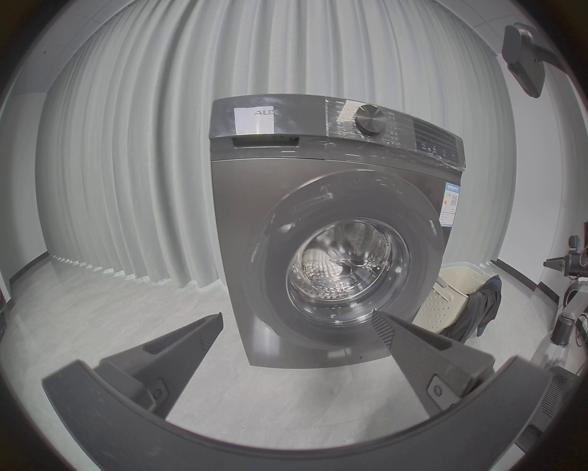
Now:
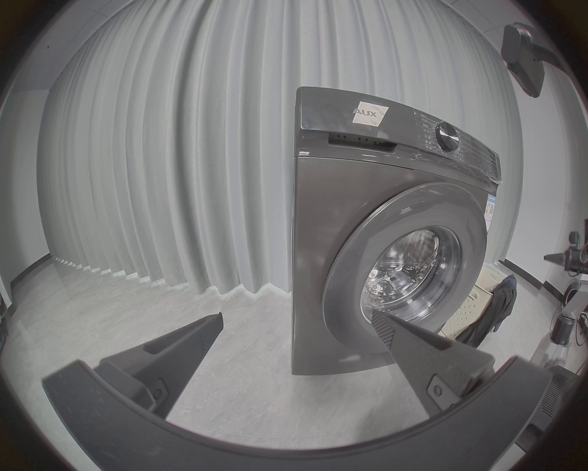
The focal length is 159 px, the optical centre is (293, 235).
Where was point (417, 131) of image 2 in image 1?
[327, 119]
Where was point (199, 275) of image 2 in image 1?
[180, 270]
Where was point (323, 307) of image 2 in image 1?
[246, 295]
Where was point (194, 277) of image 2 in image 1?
[175, 272]
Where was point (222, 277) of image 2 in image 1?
[200, 272]
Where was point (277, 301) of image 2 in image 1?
hidden
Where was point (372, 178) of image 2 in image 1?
[277, 172]
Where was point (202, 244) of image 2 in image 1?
[181, 241]
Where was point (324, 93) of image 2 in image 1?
[231, 102]
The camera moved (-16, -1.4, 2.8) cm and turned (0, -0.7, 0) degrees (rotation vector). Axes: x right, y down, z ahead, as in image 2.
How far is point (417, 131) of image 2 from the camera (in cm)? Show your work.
In image 1: (327, 119)
Lens distortion: too large to triangulate
Depth by eye ~ 20.7 cm
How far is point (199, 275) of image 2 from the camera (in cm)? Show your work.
In image 1: (180, 270)
Lens distortion: too large to triangulate
Depth by eye ~ 88.6 cm
